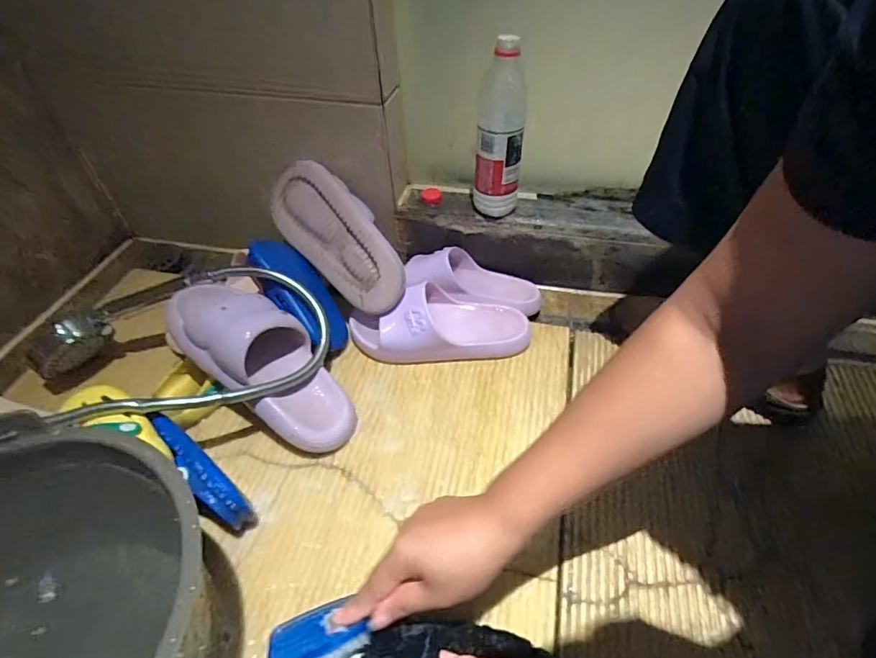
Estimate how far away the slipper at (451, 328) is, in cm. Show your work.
Edges: (349, 330), (528, 320)
Real span across the view: about 24.5 cm
Span in the image = sqrt((528 - 349)^2 + (330 - 320)^2) = 179 px
Focal length: about 480 px
Distance from the camera = focal length * real span / span in the image = 480 * 24.5 / 179 = 65.7 cm
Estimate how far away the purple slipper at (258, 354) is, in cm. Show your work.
Edges: (181, 290), (354, 433)
Real span across the view: about 26.3 cm
Span in the image = sqrt((354 - 181)^2 + (433 - 290)^2) = 224 px
Distance from the camera = focal length * real span / span in the image = 480 * 26.3 / 224 = 56.4 cm
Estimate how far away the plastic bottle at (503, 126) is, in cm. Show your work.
Edges: (507, 34), (493, 218)
Real span across the view: about 24.5 cm
Span in the image = sqrt((507 - 493)^2 + (218 - 34)^2) = 185 px
Distance from the camera = focal length * real span / span in the image = 480 * 24.5 / 185 = 63.6 cm
